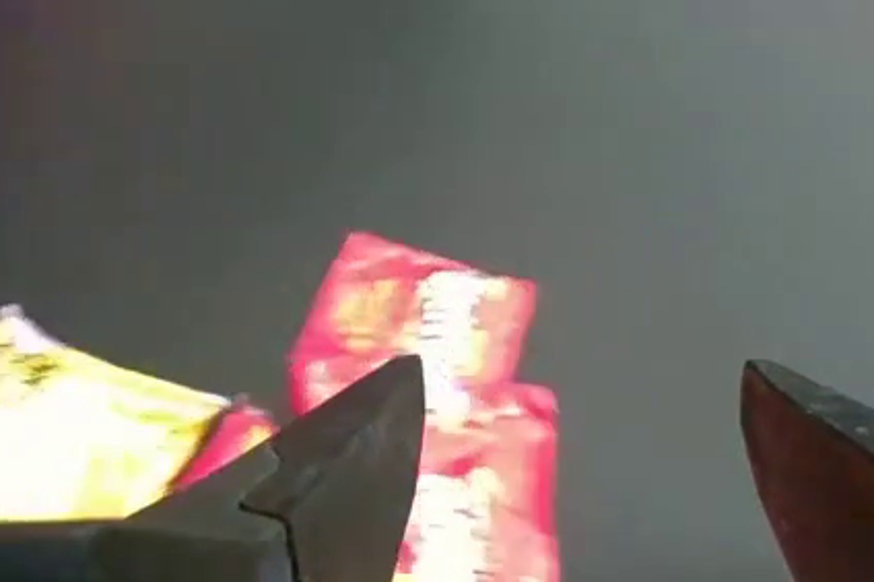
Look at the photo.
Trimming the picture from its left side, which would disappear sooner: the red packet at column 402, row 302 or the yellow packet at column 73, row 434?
the yellow packet

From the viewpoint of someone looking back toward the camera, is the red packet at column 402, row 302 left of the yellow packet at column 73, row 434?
yes

